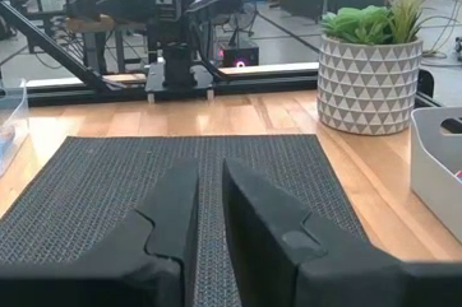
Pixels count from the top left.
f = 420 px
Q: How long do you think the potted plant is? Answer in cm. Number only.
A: 17.4
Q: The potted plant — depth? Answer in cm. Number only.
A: 53.7
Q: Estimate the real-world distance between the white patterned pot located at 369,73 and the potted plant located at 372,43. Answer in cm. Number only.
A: 4.0
